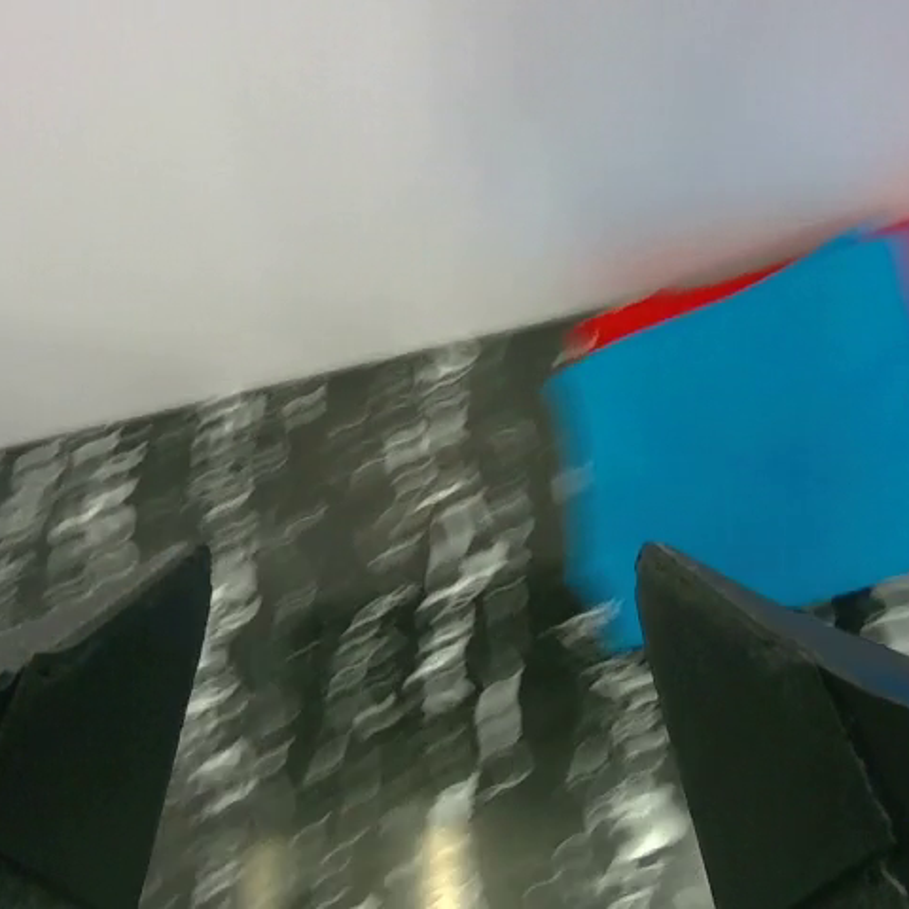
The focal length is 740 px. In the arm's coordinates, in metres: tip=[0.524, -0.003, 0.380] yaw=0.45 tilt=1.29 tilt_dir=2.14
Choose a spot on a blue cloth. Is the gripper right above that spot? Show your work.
Blue cloth: pixel (783, 434)
Where the gripper would land: (653, 700)
Gap right in the image ≈ 0.098 m
Gap up in the image ≈ 0.150 m
Image right, in the arm's axes = (cos(yaw), sin(yaw)) = (cos(0.45), sin(0.45)) = (0.900, 0.435)
Image up, in the arm's axes = (-sin(yaw), cos(yaw)) = (-0.435, 0.900)
Move = gap right * image right + gap up * image up = 0.098 * (0.900, 0.435) + 0.150 * (-0.435, 0.900) = (0.023, 0.178) m
New position = tip + move = (0.524, -0.003) + (0.023, 0.178) = (0.547, 0.175) m
Length of the move = sqrt(0.023^2 + 0.178^2) = 0.179 m
Lined up (within 0.02 m)? 0.179 >= 0.02, so no
